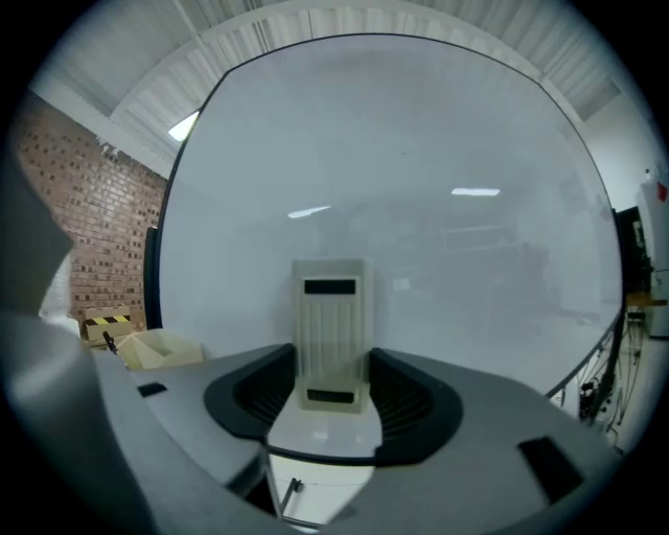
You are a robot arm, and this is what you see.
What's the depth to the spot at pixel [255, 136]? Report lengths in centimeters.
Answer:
16.7 centimeters
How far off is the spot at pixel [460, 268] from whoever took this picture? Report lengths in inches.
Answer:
4.9 inches
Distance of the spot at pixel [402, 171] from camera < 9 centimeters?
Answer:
no
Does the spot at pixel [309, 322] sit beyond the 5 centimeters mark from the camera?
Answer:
yes
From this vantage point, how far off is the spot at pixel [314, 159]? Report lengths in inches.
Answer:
5.9 inches
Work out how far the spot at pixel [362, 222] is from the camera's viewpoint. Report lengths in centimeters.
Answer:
13.7 centimeters
